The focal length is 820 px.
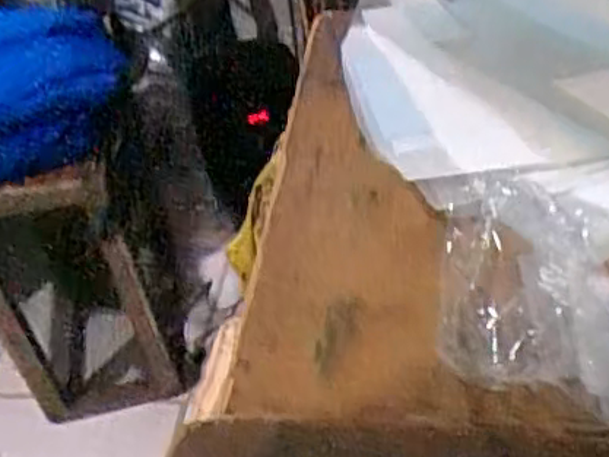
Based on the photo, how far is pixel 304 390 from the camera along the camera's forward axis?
0.719m

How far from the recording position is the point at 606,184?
0.827m

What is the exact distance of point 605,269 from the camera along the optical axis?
0.765 m

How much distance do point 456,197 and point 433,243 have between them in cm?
5.2

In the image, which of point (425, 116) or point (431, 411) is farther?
point (425, 116)

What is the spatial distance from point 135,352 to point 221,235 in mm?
374

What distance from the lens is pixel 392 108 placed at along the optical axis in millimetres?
1044

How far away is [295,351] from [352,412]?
89 mm

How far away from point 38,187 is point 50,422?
53.0 centimetres

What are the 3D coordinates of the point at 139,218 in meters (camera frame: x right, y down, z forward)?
(-0.356, -0.024, 1.907)

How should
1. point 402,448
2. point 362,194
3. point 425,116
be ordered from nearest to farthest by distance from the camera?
point 402,448 → point 362,194 → point 425,116

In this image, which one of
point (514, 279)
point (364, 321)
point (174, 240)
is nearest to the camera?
point (514, 279)

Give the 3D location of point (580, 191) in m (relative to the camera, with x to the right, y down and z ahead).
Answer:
(0.286, -0.037, 0.822)

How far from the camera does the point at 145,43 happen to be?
1.892m

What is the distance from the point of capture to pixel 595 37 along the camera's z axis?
112.0 centimetres

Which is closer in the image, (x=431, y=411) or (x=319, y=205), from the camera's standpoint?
(x=431, y=411)

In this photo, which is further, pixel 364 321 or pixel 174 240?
pixel 174 240

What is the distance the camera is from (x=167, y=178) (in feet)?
6.254

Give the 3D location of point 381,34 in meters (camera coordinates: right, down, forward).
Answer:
(0.101, -0.251, 1.055)

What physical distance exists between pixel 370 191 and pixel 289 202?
0.091 meters

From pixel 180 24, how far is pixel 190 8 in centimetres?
5.0

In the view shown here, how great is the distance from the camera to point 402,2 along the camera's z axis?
3.393 feet

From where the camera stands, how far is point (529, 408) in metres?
0.659
